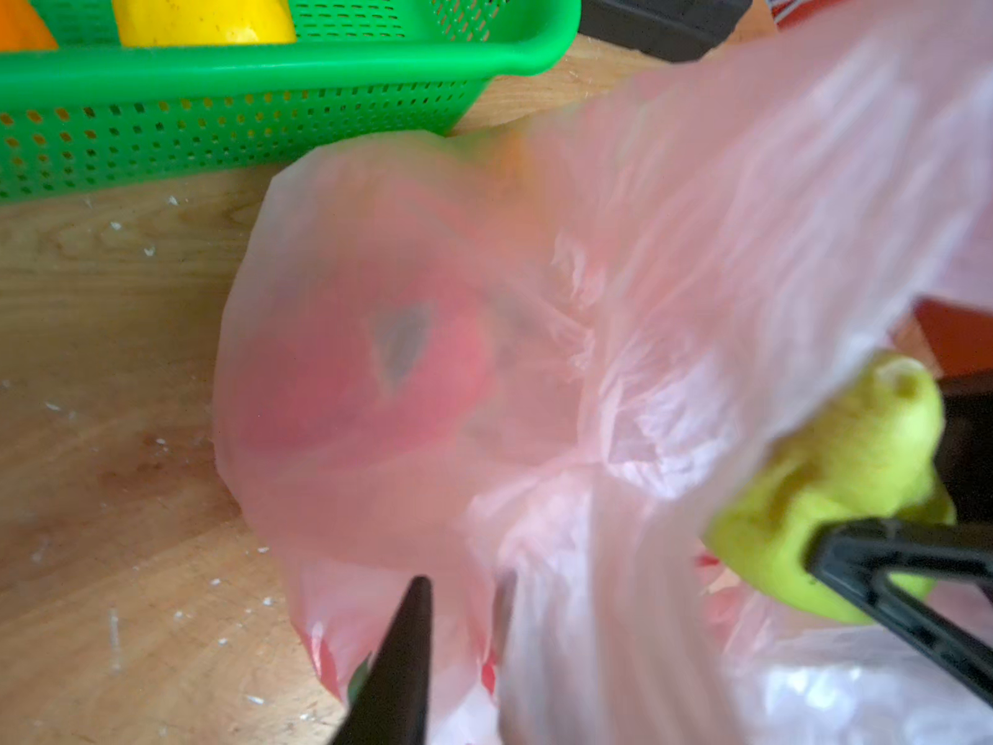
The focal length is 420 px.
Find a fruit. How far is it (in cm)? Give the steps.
Pixel: (847, 469)
Edge pixels: (769, 594), (940, 393)
Apparent size = √((940 - 769)² + (594 - 393)²) = 264 px
Real size ≈ 6.8 cm
Depth = focal length · real size / apparent size = 420 · 6.8 / 264 = 10.8 cm
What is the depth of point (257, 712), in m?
0.176
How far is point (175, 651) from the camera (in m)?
0.171
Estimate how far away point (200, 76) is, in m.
0.133
